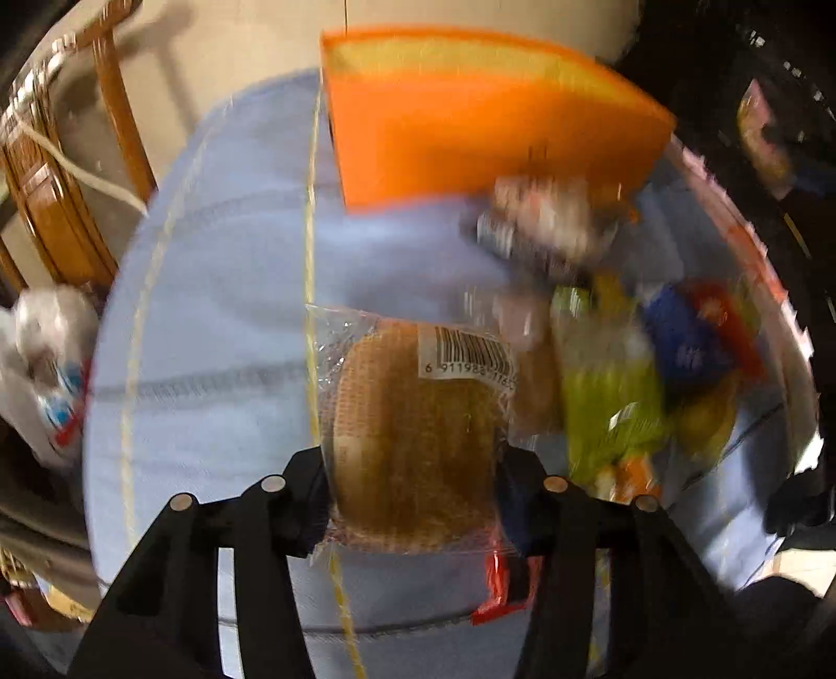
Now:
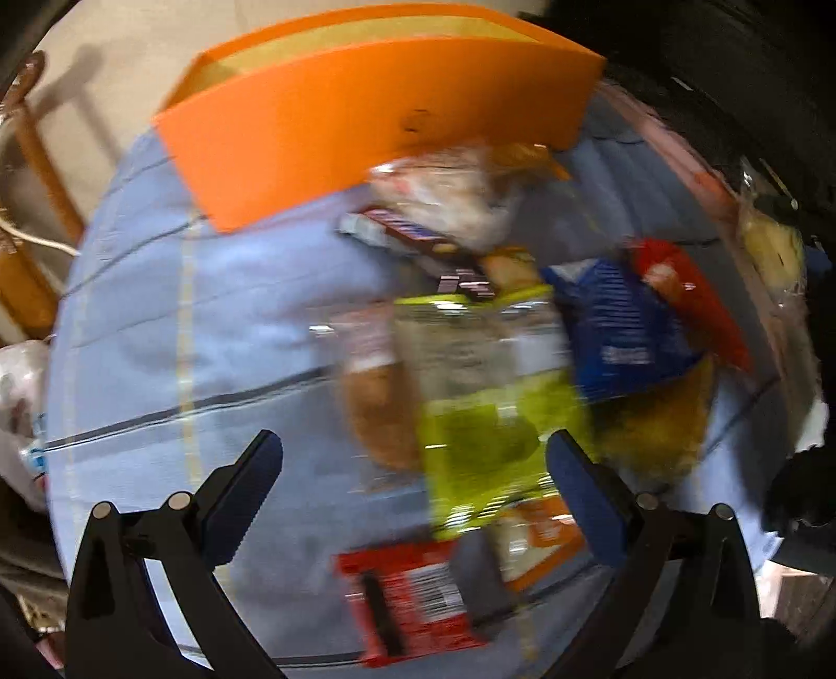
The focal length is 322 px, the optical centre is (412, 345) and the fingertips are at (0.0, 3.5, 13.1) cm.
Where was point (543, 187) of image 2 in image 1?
[620, 224]
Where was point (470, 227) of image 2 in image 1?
[584, 249]
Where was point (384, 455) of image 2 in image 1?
[528, 414]
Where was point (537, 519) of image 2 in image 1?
[623, 478]
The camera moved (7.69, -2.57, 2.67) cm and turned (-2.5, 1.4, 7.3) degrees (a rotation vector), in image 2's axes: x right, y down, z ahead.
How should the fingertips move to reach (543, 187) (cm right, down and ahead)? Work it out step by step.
Same point in image 1: (620, 224)
Lens distortion: too large to triangulate
Estimated depth ≈ 23.9 cm
Right of the camera ≈ 11.4 cm
Down from the camera ≈ -13.8 cm
Offset = (right, down, depth) - fingertips = (11.4, -13.8, 23.9) - (0.0, 3.5, 13.1) = (11.4, -17.3, 10.8) cm
If I closed now, would that point be between the fingertips? no
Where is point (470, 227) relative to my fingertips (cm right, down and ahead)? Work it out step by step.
Same point in image 1: (584, 249)
Lens distortion: too large to triangulate
Estimated depth ≈ 18.1 cm
Right of the camera ≈ 3.4 cm
Down from the camera ≈ -7.0 cm
Offset = (right, down, depth) - fingertips = (3.4, -7.0, 18.1) - (0.0, 3.5, 13.1) = (3.4, -10.5, 5.0) cm
If I closed now, would that point be between the fingertips? no
